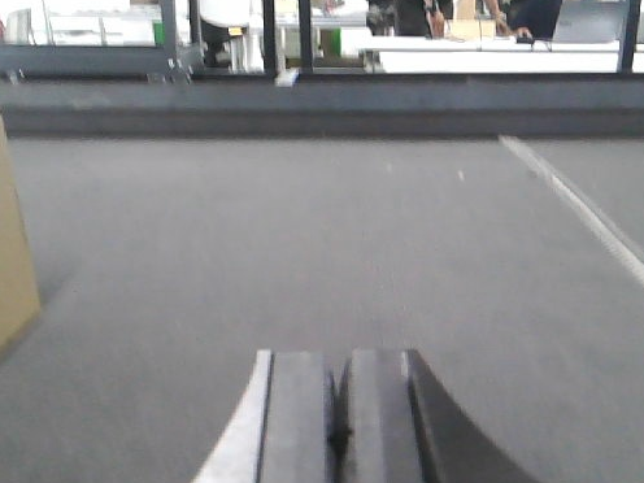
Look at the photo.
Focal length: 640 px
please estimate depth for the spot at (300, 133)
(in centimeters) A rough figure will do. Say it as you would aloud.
one hundred three centimetres
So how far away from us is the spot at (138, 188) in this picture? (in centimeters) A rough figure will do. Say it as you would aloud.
seventy-nine centimetres
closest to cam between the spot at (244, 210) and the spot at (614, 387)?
the spot at (614, 387)
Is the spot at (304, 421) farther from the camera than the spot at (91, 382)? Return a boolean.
false
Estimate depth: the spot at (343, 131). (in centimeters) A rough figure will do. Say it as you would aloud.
one hundred two centimetres
